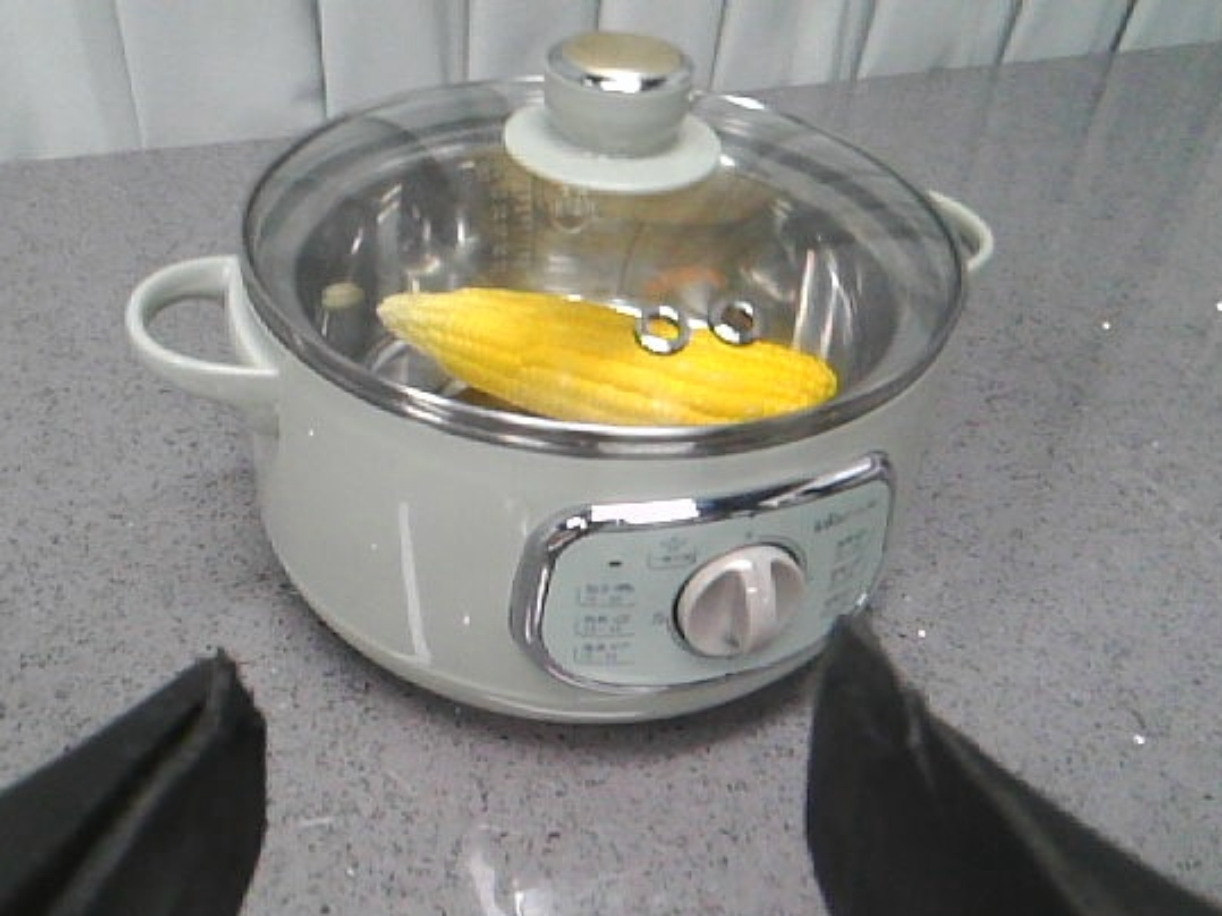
- To pick up the pot, how wide is it across in cm?
- 23.2 centimeters, roughly.
- Which one's nearer, the corn or the pot?
- The pot is closer.
- The corn located at (554, 357) from the pot located at (533, 565), distance in cm?
- Roughly 12.1 centimeters in a straight line.
